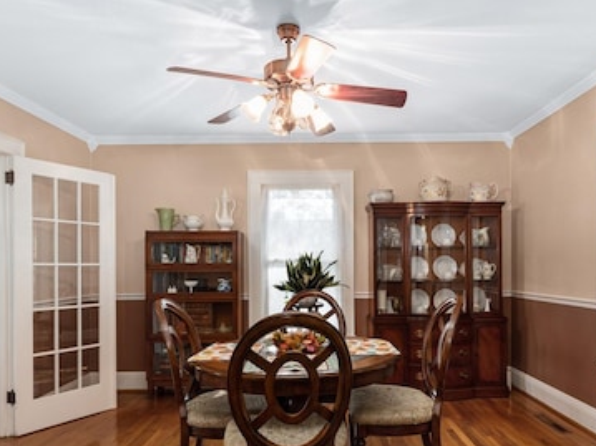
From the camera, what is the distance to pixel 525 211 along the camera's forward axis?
15.2 feet

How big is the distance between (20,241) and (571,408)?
4.31 metres

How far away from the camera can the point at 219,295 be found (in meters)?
4.64

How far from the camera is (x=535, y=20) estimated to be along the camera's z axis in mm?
2756

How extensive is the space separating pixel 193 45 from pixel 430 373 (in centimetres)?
237

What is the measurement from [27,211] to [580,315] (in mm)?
4190

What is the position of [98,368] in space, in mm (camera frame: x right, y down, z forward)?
(-1677, 1249, 4222)

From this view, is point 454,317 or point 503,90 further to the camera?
point 503,90

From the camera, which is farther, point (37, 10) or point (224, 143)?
point (224, 143)

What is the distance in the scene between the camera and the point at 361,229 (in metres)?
4.97

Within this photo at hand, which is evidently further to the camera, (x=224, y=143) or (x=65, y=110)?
(x=224, y=143)

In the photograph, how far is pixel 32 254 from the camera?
12.7 feet

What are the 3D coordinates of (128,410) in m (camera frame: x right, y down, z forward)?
(-1.44, 1.61, 4.21)

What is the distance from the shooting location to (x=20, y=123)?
13.4 ft

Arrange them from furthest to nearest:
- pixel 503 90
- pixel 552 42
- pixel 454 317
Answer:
1. pixel 503 90
2. pixel 552 42
3. pixel 454 317

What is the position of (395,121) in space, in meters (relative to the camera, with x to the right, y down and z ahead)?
(0.90, -0.90, 4.60)

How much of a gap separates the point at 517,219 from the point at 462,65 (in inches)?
81.2

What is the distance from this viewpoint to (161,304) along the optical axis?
2.59 metres

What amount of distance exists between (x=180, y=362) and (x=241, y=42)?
1854mm

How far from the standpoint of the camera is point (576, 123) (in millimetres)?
3753

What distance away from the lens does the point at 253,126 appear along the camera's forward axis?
187 inches

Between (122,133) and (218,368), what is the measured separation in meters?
3.48

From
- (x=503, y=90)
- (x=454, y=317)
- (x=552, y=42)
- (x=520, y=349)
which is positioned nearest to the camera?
(x=454, y=317)
